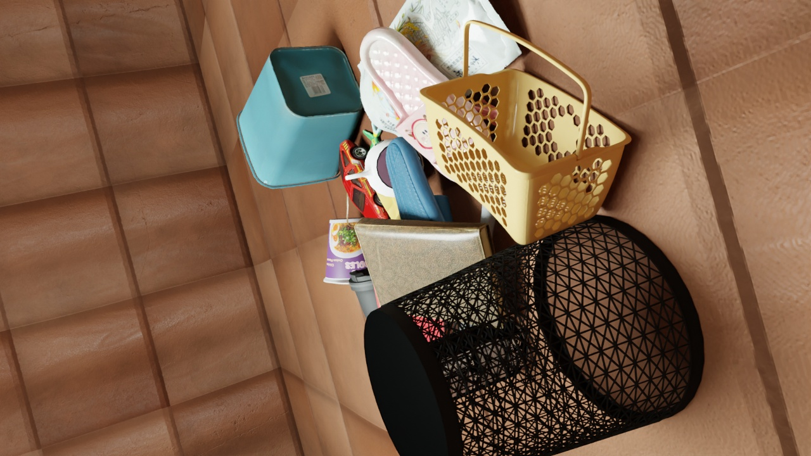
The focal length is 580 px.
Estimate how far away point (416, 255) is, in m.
0.762
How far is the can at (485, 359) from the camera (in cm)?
75.8
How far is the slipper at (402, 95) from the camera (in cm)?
70.4
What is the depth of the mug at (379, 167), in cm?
89.2
